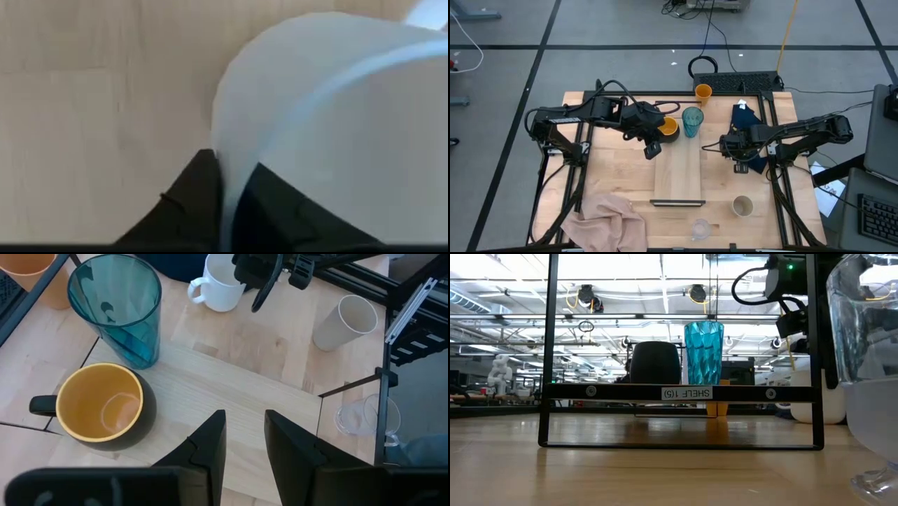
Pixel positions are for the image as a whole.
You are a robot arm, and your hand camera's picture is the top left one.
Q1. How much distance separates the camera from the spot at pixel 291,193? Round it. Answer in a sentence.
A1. Judging by eye, the spot at pixel 291,193 is 8 cm from the camera.

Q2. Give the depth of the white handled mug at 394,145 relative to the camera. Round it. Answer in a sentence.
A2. The white handled mug at 394,145 sits 15 cm from the camera.

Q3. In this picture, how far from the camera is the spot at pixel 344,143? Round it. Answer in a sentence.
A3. The image puts the spot at pixel 344,143 at a depth of 15 cm.

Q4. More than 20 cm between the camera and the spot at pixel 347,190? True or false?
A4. False.

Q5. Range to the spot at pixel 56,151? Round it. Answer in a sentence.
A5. Relative to the camera, the spot at pixel 56,151 sits at a depth of 17 cm.

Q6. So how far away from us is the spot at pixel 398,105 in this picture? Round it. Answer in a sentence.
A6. Relative to the camera, the spot at pixel 398,105 sits at a depth of 15 cm.

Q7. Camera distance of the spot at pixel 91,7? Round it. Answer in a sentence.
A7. The z-distance from the camera to the spot at pixel 91,7 is 15 cm.

